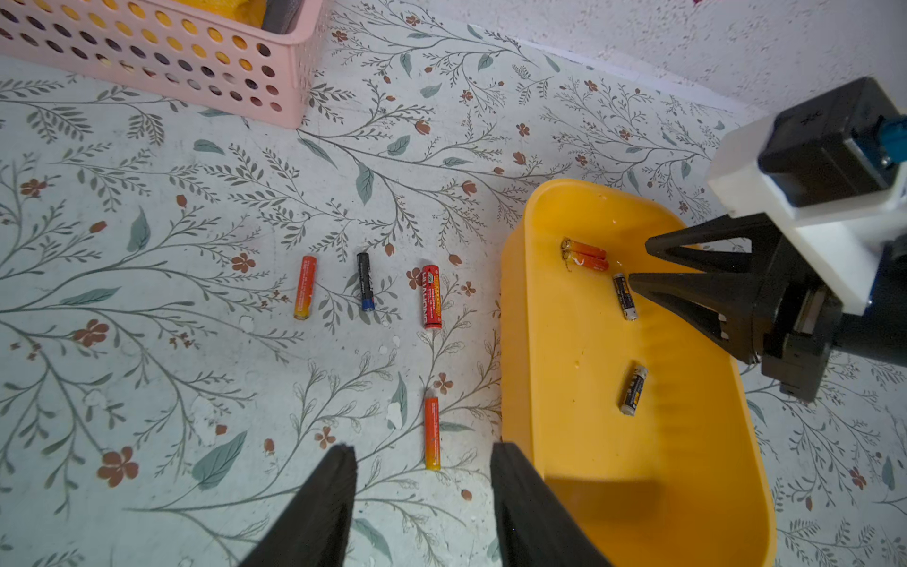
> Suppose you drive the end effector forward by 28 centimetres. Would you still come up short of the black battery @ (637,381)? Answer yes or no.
No.
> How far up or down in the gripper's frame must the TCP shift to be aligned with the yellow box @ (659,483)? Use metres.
down: 0.155
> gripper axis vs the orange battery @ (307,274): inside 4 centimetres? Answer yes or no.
No.
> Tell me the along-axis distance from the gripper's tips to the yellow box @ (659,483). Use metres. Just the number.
0.091
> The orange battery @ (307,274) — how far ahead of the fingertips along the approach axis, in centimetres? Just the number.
14.3
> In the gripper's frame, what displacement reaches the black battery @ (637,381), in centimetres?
right: 17.1, down: 10.1, forward: 13.7
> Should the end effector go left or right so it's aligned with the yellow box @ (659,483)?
right
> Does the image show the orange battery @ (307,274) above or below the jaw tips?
Above.
